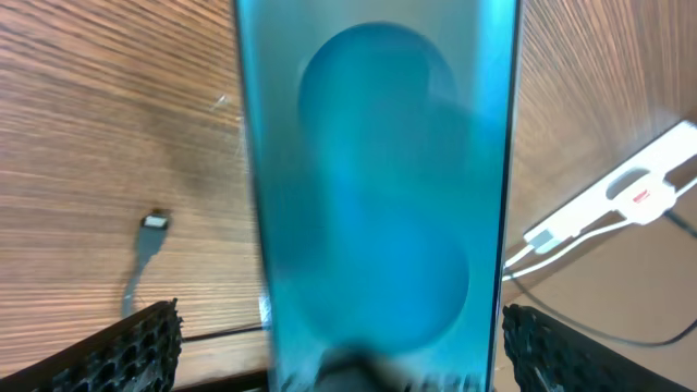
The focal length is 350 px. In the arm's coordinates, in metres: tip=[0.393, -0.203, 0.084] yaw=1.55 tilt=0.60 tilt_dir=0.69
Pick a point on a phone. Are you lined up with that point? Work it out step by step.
Phone: at (378, 76)
Spot straight below the gripper: (338, 304)
Gap right in the image ≈ 0.021 m
Gap up in the image ≈ 0.050 m
Image right, in the arm's axes = (cos(yaw), sin(yaw)) = (cos(1.55), sin(1.55)) = (0.021, 1.000)
Image up, in the arm's axes = (-sin(yaw), cos(yaw)) = (-1.000, 0.021)
Move = gap right × image right + gap up × image up = 0.021 × (0.021, 1.000) + 0.050 × (-1.000, 0.021) = (-0.050, 0.022) m
New position = tip + move = (0.393, -0.203) + (-0.050, 0.022) = (0.343, -0.181) m
Distance to move = √((-0.050)² + 0.022²) = 0.055 m
Lined up (within 0.02 m)? 0.055 ≥ 0.02, so no
